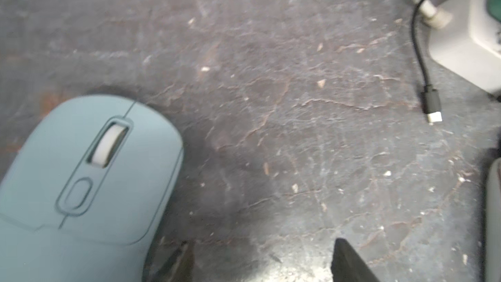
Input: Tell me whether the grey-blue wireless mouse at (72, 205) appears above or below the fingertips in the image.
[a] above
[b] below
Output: [a]
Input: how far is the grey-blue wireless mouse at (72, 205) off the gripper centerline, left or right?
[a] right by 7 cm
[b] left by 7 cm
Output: [b]
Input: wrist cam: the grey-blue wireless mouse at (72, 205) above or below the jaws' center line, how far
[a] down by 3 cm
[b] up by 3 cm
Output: [b]
